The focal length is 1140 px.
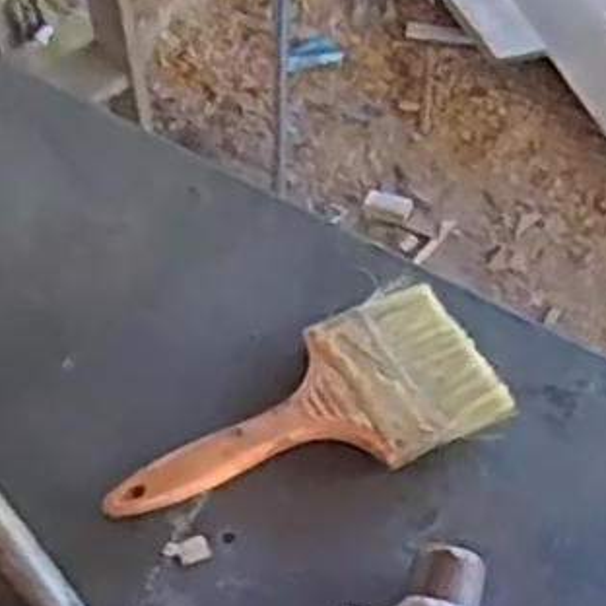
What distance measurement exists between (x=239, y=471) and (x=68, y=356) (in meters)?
0.121

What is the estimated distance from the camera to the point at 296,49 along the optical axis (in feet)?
6.280

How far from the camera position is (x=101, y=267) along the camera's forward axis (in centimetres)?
62.4

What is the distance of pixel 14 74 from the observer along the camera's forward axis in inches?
28.96

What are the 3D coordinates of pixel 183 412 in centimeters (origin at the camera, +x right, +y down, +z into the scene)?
(-6.0, 5.5, 58.1)

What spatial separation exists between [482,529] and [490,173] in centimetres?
128.9

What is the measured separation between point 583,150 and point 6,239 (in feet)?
4.207

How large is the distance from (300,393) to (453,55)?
1434 mm

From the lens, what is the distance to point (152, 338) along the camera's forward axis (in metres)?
0.604

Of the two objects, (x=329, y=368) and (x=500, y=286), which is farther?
(x=500, y=286)

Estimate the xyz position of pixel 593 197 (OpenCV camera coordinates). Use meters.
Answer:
(0.435, -0.159, 1.679)

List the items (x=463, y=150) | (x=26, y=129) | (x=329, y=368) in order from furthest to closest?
(x=463, y=150) → (x=26, y=129) → (x=329, y=368)

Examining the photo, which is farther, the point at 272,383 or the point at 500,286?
the point at 500,286

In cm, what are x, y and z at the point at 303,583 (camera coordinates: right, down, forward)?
(0.1, 12.5, 51.1)

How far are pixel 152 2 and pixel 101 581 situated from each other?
157.6cm

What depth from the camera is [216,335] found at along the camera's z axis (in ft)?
1.970

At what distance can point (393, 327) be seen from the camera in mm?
573

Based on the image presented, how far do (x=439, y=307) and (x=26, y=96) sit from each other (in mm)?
307

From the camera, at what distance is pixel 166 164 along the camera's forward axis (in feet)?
2.221

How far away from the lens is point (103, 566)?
51.4 centimetres

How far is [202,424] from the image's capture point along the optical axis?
1.892 feet

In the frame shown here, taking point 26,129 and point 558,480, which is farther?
point 26,129

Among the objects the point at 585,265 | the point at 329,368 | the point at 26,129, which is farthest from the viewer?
the point at 585,265
